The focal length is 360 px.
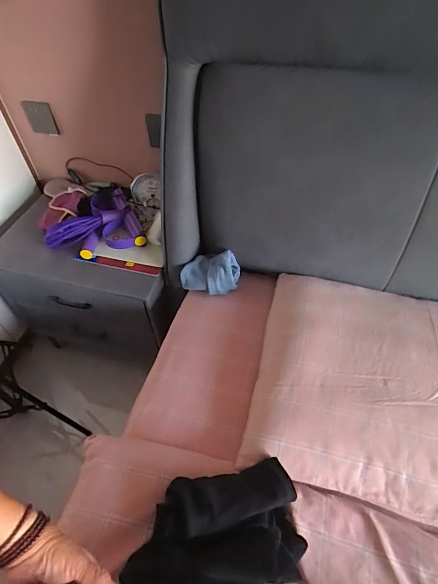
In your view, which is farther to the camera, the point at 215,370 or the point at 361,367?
the point at 215,370

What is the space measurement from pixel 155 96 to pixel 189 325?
61.2 centimetres

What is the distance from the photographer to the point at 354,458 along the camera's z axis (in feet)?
1.89

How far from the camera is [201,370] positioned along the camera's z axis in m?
0.73

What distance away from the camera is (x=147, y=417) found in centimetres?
68.0

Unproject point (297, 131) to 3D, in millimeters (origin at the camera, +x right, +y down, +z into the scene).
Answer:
(141, -290, 646)

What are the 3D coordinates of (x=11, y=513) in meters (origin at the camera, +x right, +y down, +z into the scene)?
(-0.214, 0.229, 0.369)

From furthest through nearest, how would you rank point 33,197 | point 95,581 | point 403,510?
point 33,197 → point 403,510 → point 95,581

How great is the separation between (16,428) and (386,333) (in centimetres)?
121.9

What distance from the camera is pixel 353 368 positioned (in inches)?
25.70

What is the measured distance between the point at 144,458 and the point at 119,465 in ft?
0.14

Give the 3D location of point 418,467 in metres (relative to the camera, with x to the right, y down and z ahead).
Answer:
(0.314, 0.277, 0.564)

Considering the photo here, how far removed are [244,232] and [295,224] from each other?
122 mm

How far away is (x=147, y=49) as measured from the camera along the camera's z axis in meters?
0.73

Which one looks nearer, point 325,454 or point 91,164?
point 325,454

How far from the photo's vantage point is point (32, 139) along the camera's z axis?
1.24m

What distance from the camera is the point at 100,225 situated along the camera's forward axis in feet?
3.38

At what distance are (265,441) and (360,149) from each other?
541 mm

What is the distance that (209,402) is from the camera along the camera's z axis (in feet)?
2.27

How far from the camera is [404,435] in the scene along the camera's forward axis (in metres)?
0.58

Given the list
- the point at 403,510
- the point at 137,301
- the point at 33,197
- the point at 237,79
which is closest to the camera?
the point at 403,510

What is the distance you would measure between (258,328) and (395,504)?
378 millimetres
